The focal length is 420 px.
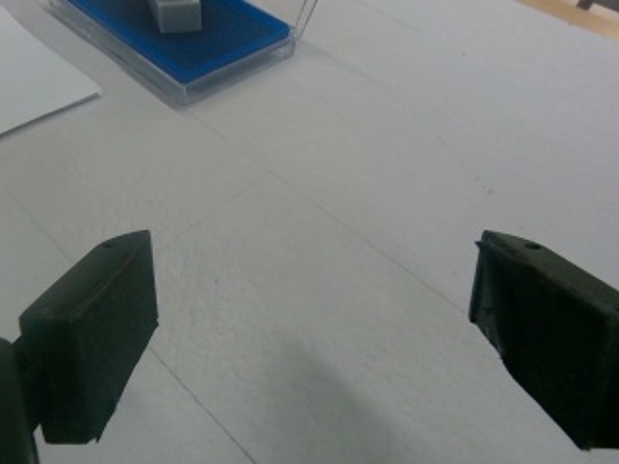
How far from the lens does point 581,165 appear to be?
23.8 cm

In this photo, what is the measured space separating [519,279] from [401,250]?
0.321ft

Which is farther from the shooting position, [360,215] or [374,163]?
[374,163]

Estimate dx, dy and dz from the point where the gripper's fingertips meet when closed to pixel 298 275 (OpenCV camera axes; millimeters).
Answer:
(-4, 11, 54)

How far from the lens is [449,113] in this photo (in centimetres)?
24.9

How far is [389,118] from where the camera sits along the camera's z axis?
0.237 m

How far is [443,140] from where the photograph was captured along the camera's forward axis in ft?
0.764

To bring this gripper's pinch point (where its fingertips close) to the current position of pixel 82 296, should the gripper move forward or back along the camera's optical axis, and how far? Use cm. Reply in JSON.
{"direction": "back", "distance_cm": 4.6}

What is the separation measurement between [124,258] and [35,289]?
0.299ft

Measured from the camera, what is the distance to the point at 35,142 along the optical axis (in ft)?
0.611

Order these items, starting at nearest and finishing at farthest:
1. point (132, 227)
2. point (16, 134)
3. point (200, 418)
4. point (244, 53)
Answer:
point (200, 418) → point (132, 227) → point (16, 134) → point (244, 53)

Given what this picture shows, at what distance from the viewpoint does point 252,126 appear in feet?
0.708

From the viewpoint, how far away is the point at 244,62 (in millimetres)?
233

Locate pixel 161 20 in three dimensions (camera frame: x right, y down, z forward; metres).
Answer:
(-0.082, -0.117, 0.225)

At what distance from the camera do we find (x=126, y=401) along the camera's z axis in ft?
0.419

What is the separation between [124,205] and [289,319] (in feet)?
0.279

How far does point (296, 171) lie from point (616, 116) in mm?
211

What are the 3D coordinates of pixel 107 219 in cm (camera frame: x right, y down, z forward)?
(-8.4, -0.5, 16.7)

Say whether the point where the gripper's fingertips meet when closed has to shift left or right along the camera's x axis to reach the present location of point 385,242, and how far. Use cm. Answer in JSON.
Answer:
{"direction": "right", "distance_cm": 3.3}

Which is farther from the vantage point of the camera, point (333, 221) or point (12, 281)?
point (333, 221)

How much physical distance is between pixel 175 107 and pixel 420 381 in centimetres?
17.4

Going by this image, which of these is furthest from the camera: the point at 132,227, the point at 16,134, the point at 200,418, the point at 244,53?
the point at 244,53

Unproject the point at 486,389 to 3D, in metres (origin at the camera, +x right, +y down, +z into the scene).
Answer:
(0.061, 0.055, 0.151)

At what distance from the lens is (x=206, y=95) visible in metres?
0.225

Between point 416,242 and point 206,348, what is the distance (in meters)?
0.099

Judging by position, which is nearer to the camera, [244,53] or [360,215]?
[360,215]

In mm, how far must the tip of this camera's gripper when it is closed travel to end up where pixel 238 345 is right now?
52
